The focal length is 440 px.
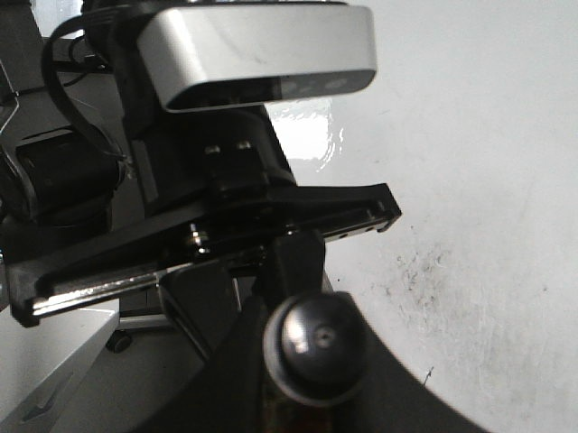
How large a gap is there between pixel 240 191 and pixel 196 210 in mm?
17

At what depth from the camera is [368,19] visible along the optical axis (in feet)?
0.446

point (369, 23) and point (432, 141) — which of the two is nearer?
point (369, 23)

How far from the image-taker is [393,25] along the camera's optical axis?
52.4cm

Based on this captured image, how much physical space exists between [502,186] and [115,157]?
11.61 inches

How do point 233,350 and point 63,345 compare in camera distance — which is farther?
point 63,345

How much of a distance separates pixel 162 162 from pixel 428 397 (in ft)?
0.431

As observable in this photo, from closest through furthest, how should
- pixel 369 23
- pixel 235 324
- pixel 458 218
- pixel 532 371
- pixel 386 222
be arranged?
pixel 235 324, pixel 369 23, pixel 386 222, pixel 532 371, pixel 458 218

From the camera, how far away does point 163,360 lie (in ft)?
3.927

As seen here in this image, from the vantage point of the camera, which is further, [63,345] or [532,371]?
[63,345]

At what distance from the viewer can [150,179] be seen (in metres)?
0.173

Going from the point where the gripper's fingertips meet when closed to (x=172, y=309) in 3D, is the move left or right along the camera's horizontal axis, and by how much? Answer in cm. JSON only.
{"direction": "left", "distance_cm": 4.3}

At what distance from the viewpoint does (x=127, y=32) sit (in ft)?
0.539

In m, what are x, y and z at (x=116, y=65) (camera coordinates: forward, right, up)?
(0.191, -0.076, 0.061)

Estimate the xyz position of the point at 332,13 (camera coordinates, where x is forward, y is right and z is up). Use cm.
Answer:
(13.0, 1.2, 5.7)

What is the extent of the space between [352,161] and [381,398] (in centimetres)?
38.0

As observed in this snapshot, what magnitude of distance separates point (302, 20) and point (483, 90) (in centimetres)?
30.2

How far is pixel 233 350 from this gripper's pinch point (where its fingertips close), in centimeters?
3.5

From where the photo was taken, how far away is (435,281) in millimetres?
313

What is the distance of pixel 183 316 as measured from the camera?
0.497 feet

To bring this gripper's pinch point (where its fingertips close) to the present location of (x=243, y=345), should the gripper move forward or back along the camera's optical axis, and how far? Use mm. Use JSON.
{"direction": "back", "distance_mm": 31}

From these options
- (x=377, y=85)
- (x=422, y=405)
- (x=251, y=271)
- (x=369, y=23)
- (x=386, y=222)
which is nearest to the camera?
(x=422, y=405)

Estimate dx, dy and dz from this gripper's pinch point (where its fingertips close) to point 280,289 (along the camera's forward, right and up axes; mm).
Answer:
(43, -5, 2)

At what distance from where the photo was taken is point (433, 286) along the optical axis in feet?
1.023

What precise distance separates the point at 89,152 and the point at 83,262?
8.82 inches

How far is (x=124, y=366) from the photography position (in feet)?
4.154

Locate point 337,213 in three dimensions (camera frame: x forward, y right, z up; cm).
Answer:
(20.0, 2.0, -0.3)
